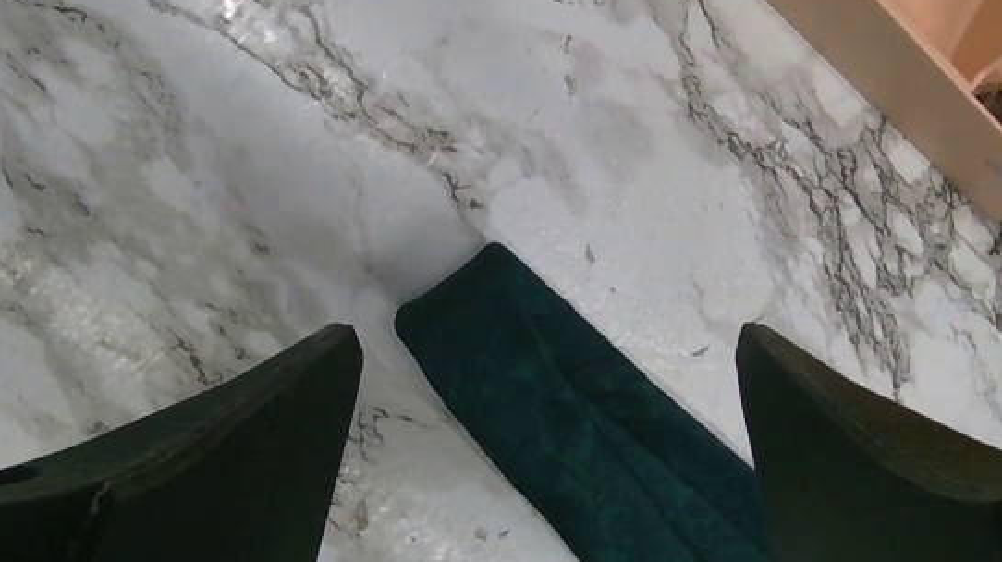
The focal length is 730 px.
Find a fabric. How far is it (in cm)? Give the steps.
Location: (638, 488)
Opposite edges: (557, 529), (688, 415)
Size in pixels = √((688 − 557)² + (529 − 415)²) = 174 px
Real size ≈ 5.9 cm
Distance = focal length × real size ÷ size in pixels = 730 × 5.9 ÷ 174 = 24.8 cm
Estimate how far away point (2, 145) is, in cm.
17.5
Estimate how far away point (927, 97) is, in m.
0.248
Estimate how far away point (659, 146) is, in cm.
24.1
